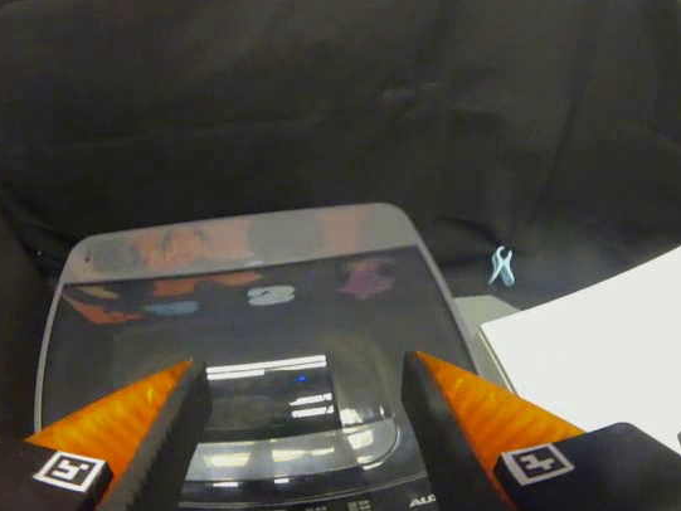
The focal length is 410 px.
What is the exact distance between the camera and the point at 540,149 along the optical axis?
96.2cm

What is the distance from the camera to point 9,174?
2.311ft

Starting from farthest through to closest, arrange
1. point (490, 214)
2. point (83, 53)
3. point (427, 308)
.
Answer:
point (490, 214), point (83, 53), point (427, 308)

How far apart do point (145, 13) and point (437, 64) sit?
24.56 inches

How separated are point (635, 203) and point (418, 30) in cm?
77.3

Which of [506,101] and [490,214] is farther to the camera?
[490,214]

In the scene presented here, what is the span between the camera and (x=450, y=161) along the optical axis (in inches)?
38.87

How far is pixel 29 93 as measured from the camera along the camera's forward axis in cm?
58.2

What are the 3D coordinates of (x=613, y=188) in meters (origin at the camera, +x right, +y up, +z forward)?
(0.753, 0.174, 0.907)

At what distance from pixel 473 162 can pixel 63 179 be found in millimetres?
1025

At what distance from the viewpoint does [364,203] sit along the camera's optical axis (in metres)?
1.001

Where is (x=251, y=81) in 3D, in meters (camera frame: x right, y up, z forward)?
(-0.172, 0.387, 0.708)

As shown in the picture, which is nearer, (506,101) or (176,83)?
(176,83)

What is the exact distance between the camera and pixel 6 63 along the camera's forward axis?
51.0 centimetres

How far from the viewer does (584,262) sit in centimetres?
110.8

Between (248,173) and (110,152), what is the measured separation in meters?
0.317

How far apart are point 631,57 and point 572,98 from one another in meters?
0.225

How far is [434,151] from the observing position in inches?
37.55

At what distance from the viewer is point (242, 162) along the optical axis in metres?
0.839

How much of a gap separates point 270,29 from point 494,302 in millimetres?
1212

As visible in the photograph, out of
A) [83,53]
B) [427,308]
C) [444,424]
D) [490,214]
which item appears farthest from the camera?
[490,214]

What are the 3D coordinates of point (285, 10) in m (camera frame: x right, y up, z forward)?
(-0.095, 0.516, 0.616)

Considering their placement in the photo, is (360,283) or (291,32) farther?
(291,32)
